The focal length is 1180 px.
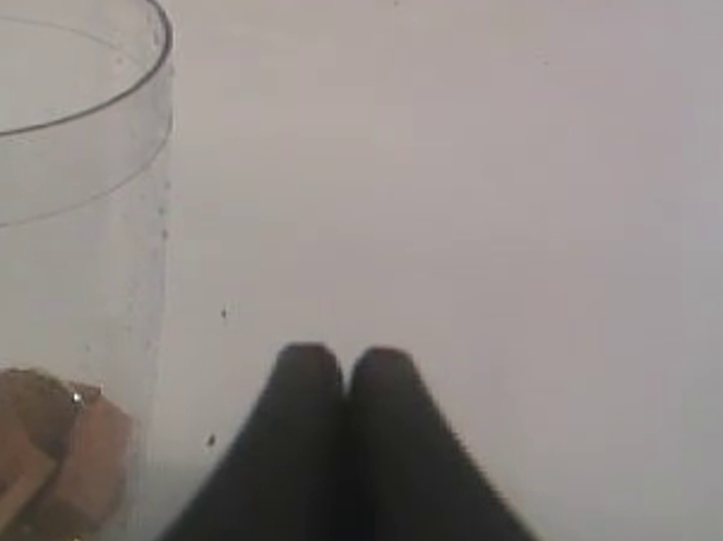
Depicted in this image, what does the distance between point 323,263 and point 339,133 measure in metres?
0.10

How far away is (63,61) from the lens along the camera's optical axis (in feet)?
0.84

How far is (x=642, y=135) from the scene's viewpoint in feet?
1.73

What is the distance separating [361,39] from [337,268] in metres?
0.19

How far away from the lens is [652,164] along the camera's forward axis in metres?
0.51

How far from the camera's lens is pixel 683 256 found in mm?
453

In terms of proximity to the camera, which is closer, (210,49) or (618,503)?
(618,503)

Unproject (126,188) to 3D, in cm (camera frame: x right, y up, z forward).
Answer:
(-4.5, 1.5, 22.2)

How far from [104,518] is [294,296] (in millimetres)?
143

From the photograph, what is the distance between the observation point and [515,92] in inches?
21.61

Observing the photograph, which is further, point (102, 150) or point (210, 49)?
point (210, 49)

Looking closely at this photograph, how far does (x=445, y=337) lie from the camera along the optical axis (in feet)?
1.31

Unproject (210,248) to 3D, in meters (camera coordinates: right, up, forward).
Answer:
(-0.055, 0.008, 0.428)

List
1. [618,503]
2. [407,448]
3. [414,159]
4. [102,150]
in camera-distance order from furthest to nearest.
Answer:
[414,159] > [618,503] > [102,150] > [407,448]

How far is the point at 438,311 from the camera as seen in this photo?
0.41 m

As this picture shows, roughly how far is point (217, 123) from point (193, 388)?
6.49 inches

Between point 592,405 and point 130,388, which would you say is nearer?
point 130,388

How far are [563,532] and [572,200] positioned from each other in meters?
0.17

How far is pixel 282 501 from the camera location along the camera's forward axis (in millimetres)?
88

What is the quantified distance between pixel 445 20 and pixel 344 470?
1.756 ft

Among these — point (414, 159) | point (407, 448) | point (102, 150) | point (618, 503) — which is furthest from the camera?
point (414, 159)

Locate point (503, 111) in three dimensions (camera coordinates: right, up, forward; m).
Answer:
(0.064, 0.072, 0.533)

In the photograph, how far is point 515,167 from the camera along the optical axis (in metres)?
0.49
